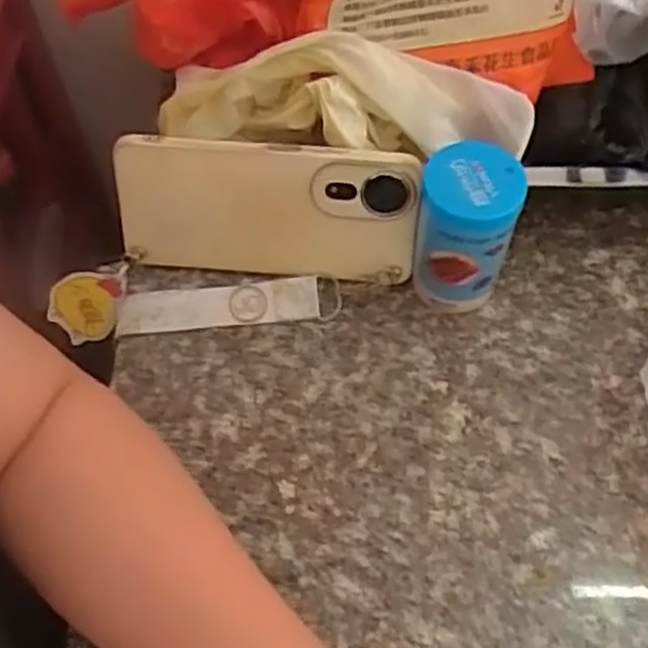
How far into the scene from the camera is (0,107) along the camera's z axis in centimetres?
63.1

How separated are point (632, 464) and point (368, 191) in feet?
0.628

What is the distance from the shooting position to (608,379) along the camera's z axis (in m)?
0.415

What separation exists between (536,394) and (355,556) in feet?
0.418

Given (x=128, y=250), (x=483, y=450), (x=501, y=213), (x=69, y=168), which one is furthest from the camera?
(x=69, y=168)

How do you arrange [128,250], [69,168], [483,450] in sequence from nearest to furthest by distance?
[483,450]
[128,250]
[69,168]

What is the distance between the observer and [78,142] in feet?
2.377

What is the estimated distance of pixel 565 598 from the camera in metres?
0.361

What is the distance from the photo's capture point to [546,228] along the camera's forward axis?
0.466 metres

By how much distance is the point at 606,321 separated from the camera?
0.433 meters

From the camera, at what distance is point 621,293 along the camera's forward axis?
44.2 centimetres

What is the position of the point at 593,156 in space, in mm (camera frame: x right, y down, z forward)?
(146, -91, 422)

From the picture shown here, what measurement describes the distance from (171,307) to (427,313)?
14.3cm

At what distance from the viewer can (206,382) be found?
0.417 m

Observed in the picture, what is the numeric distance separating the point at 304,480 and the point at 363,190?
0.151 m

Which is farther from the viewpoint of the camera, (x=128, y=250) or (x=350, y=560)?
(x=128, y=250)

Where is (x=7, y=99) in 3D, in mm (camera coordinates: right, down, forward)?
(-260, -185, 633)

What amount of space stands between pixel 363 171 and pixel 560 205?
0.146 meters

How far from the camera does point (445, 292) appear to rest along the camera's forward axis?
421mm

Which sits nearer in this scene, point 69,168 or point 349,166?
point 349,166

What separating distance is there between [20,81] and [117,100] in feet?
0.340

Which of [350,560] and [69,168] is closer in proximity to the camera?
[350,560]

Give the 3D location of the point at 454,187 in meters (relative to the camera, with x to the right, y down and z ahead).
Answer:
(0.063, -0.066, 0.373)
